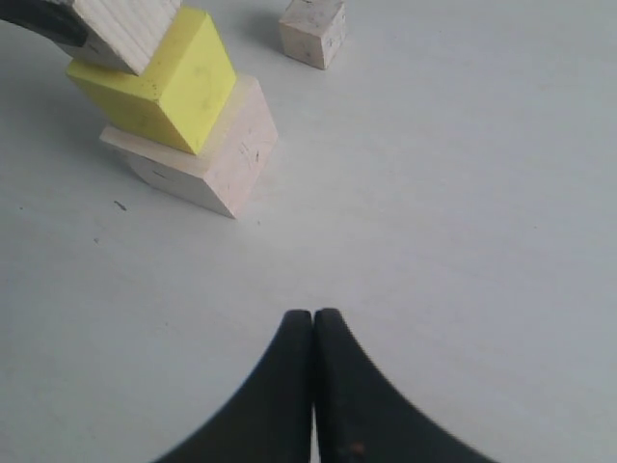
Which side of the yellow cube @ (170, 105) would you tap to send it away from the middle of the picture, left or right?
right

Suppose the gripper grabbed at its current spot and missed the yellow cube @ (170, 105); from the camera's view, was the miss to the left or right of the yellow cube @ (170, 105)?
right

